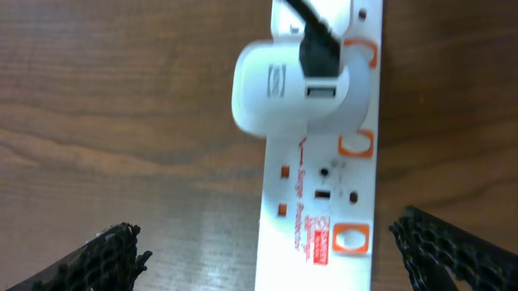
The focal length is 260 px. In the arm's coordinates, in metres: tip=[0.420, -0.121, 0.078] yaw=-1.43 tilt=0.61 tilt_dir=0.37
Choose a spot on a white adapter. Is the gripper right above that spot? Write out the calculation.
White adapter: pixel (312, 112)
Spot straight below the gripper: (273, 220)
Offset right in the picture ≈ 0.022 m
Offset up in the picture ≈ 0.053 m
Picture right, in the arm's axes = (cos(yaw), sin(yaw)) = (cos(-1.43), sin(-1.43)) = (0.140, -0.990)
Picture up, in the arm's axes = (-sin(yaw), cos(yaw)) = (0.990, 0.140)
Move = offset right × picture right + offset up × picture up = 0.022 × (0.140, -0.990) + 0.053 × (0.990, 0.140) = (0.056, -0.014) m
Target = tip + move = (0.420, -0.121) + (0.056, -0.014) = (0.476, -0.135) m
Length of the move = √(0.056² + (-0.014)²) = 0.058 m
Lined up (within 0.02 m)? 0.058 ≥ 0.02, so no
